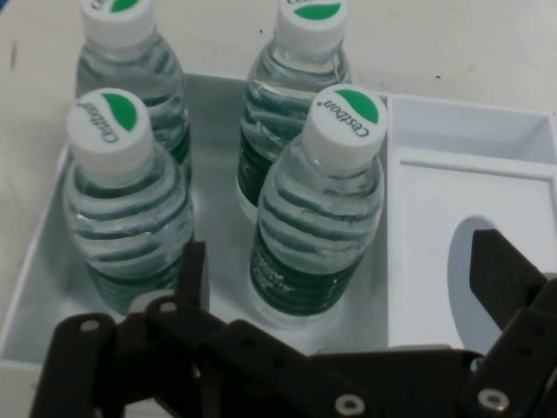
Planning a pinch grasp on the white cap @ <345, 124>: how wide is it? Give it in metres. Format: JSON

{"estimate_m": 0.030}

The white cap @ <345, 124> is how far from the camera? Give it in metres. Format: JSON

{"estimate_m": 0.231}

